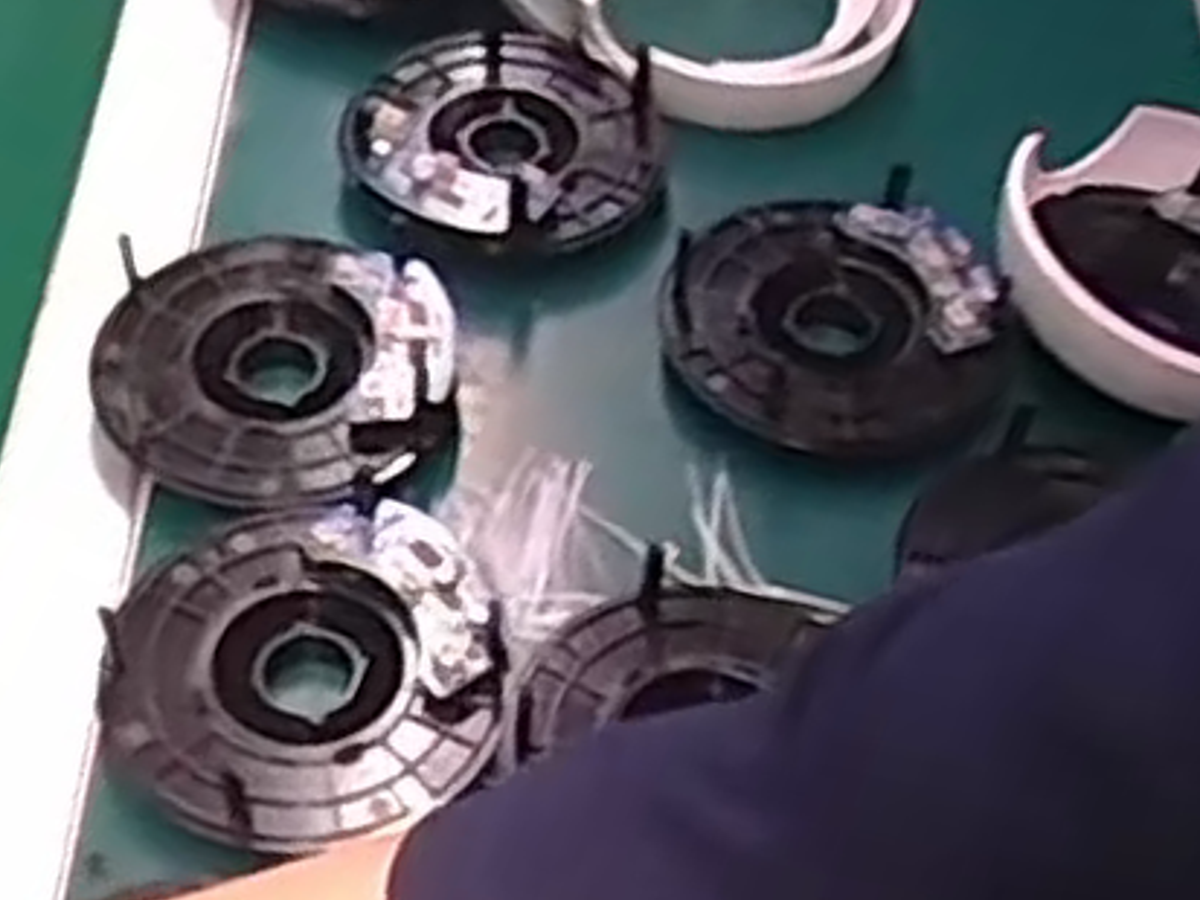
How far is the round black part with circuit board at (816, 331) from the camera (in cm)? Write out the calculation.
Edges: (660, 338), (1015, 338)
Actual size ≈ 10.8 cm
Size in pixels = 1015 − 660 = 355 px
Focal length ≈ 1900 px
Distance = focal length × actual size ÷ size in pixels = 1900 × 10.8 ÷ 355 = 57.8 cm
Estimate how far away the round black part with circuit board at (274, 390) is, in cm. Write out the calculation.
Edges: (89, 371), (456, 371)
Actual size ≈ 10.5 cm
Size in pixels = 456 − 89 = 367 px
Distance = focal length × actual size ÷ size in pixels = 1900 × 10.5 ÷ 367 = 54.4 cm
